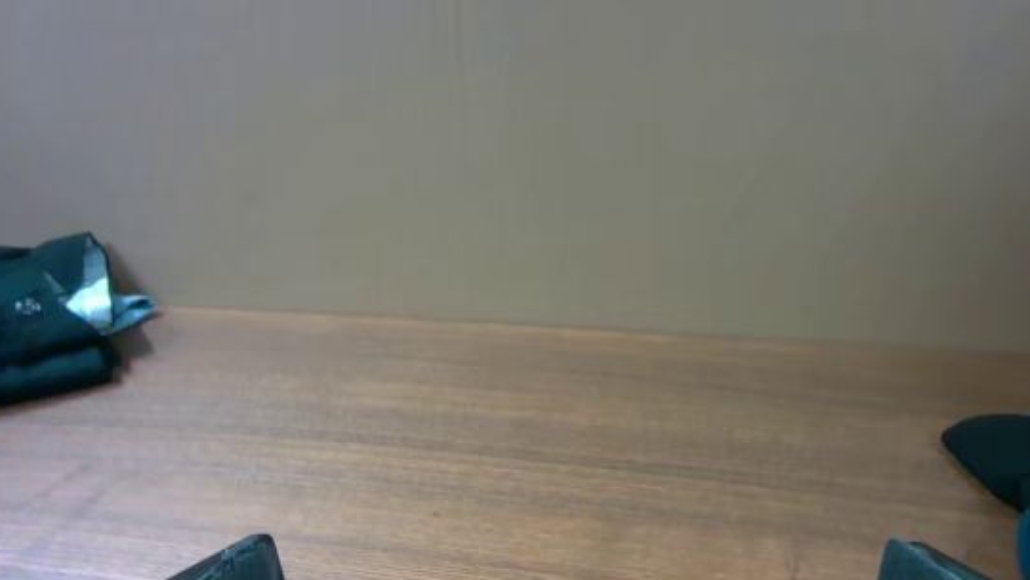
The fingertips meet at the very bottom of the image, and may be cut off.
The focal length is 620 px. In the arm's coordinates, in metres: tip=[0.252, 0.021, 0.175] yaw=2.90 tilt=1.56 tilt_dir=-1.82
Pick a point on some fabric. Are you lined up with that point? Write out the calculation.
Fabric: pixel (1017, 451)
Where the gripper would land, going straight down: below the picture
Offset right in the picture ≈ 0.274 m
Offset up in the picture ≈ 0.262 m
Picture right, in the arm's axes = (cos(yaw), sin(yaw)) = (cos(2.90), sin(2.90)) = (-0.971, 0.239)
Picture up, in the arm's axes = (-sin(yaw), cos(yaw)) = (-0.239, -0.971)
Move = offset right × picture right + offset up × picture up = 0.274 × (-0.971, 0.239) + 0.262 × (-0.239, -0.971) = (-0.329, -0.189) m
Target = tip + move = (0.252, 0.021) + (-0.329, -0.189) = (-0.077, -0.168) m
Length of the move = √((-0.329)² + (-0.189)²) = 0.379 m
Lined up (within 0.02 m)? 0.379 ≥ 0.02, so no
